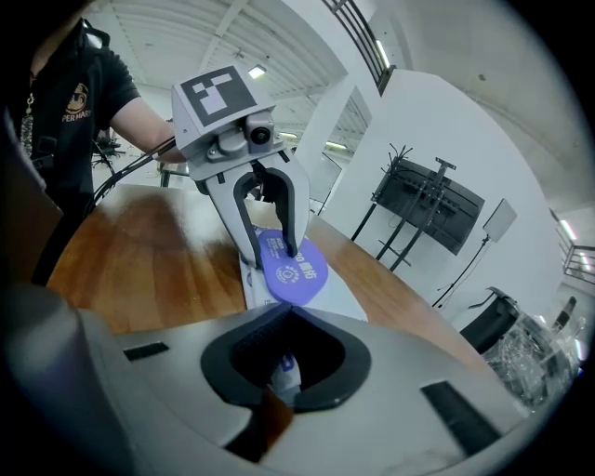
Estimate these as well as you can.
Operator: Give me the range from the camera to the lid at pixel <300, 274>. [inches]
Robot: Its depth is about 5.6 in.
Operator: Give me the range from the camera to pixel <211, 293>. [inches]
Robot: Its depth is about 4.7 in.
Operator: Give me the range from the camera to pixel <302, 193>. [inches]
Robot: Its depth is about 5.8 in.
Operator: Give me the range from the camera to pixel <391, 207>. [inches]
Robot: Its depth is about 57.5 in.
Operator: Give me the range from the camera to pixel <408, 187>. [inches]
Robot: Its depth is about 51.6 in.
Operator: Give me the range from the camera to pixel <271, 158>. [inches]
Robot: Its depth is about 5.4 in.
